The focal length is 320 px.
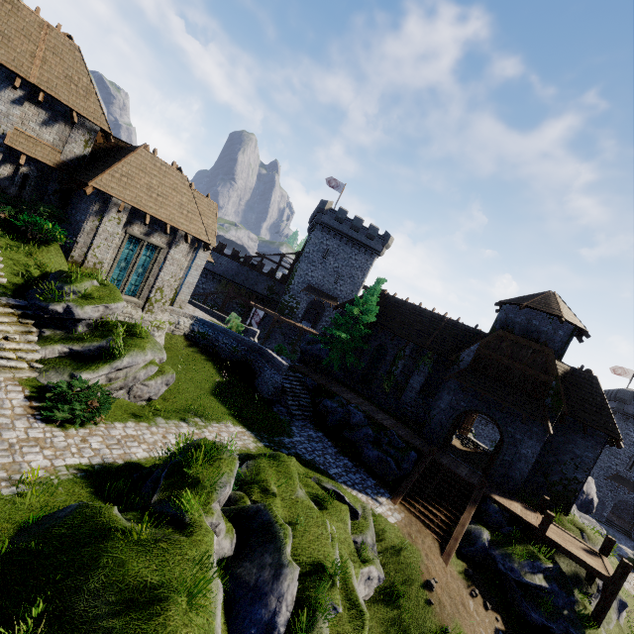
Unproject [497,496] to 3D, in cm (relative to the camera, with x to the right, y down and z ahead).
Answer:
(1010, 1004, 1770)

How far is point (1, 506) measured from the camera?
265 inches

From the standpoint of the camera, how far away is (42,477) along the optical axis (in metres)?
7.85

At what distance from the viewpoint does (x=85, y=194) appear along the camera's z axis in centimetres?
1502

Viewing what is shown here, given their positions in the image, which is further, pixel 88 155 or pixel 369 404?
pixel 369 404

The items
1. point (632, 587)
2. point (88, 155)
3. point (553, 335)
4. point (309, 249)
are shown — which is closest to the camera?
point (88, 155)

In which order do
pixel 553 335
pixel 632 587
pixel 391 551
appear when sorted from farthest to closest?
1. pixel 632 587
2. pixel 553 335
3. pixel 391 551

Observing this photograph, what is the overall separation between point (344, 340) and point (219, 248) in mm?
27016

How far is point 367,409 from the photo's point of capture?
22.8 m

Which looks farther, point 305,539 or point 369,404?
point 369,404

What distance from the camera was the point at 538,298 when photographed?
23.9 metres

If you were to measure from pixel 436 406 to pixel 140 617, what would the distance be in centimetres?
2038

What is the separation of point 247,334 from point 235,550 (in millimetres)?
25341

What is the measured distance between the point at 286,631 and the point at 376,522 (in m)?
7.21

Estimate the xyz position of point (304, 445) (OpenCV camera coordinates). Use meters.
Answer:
(-0.69, 7.16, 17.70)

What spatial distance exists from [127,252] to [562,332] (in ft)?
94.1

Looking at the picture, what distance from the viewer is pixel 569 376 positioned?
2177 cm

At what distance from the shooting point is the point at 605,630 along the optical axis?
1644 cm

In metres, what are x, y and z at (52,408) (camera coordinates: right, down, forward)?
(-8.34, 2.88, 9.98)

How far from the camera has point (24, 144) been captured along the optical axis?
49.7 ft

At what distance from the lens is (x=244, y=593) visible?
7910 millimetres

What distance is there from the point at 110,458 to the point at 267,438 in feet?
26.6

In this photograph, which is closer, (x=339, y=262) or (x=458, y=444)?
(x=458, y=444)
